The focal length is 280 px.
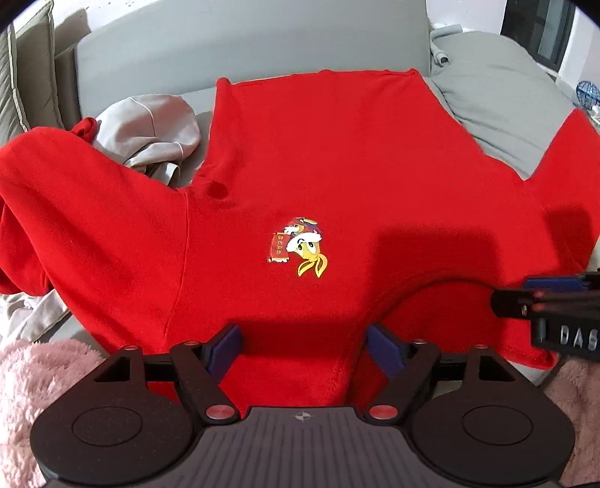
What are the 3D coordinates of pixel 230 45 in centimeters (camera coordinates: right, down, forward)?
(-15.8, -47.9, 46.0)

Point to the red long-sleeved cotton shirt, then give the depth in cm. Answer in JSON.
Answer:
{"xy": [337, 169], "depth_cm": 27.7}

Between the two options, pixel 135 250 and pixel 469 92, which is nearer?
pixel 135 250

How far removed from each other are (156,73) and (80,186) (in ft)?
1.606

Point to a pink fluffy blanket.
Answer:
[33, 379]

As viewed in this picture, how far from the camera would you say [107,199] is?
199 mm

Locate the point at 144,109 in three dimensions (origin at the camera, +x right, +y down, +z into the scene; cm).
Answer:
(-19.7, -19.3, 26.8)

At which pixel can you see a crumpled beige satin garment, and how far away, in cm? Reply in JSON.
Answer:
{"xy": [157, 127], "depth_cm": 28.8}

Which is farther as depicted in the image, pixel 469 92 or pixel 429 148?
pixel 469 92

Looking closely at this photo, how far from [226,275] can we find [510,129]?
1.472 ft

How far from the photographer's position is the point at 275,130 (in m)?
0.332

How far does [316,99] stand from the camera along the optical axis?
0.378 metres

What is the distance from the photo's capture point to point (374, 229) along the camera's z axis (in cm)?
21.6

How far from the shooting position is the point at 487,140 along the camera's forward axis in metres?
0.325

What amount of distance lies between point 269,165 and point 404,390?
0.269 meters

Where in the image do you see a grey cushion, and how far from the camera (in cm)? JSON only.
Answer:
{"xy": [498, 86], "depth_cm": 32.9}

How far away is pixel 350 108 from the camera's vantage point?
0.358m

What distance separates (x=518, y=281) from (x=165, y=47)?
0.759m

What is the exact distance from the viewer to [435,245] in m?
0.206

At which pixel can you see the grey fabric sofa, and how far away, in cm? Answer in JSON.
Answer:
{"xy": [243, 41], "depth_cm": 45.6}

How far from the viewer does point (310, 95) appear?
388 millimetres

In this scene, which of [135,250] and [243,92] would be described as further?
[243,92]
